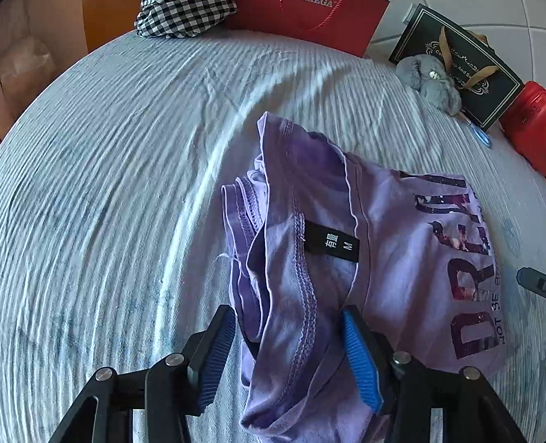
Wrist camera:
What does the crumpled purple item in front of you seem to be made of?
Soft fabric
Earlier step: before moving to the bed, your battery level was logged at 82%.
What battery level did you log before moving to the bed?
The battery level was logged at 82%.
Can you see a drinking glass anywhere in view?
No, there is no drinking glass in view.
Need depth of the spot at pixel <330, 213> from the camera. No need to be exact.
150 mm
Work out whether the grey plush toy at <431, 79> or the purple T-shirt at <406, 255> is the more distant one.
The grey plush toy
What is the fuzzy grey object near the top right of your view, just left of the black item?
It looks like a grey plush toy.
